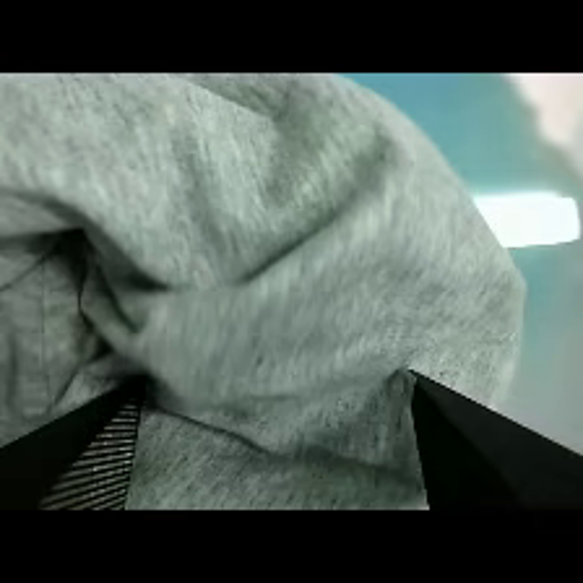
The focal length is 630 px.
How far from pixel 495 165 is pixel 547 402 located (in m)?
0.091

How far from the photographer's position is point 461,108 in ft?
0.766

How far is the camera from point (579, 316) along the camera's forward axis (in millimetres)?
235

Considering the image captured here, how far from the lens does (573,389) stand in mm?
235

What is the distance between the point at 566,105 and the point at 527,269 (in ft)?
0.213

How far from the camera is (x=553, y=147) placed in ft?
0.777

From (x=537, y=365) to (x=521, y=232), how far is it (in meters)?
0.050

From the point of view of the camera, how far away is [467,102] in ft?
0.767

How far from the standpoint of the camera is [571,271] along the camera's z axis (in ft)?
0.772

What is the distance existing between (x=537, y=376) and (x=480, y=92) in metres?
0.109

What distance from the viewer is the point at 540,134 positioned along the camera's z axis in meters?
0.236

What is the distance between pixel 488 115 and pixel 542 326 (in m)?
0.082

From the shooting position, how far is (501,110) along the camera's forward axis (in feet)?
0.772

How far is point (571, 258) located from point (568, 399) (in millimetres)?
53

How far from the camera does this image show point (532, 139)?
236 millimetres

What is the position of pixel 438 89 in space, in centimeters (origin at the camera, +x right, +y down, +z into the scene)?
(6.2, -7.9, 23.3)

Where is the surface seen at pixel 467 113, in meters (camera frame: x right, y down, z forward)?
(0.073, -0.071, 0.234)

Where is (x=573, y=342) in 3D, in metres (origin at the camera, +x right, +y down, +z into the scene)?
(0.114, 0.015, 0.235)
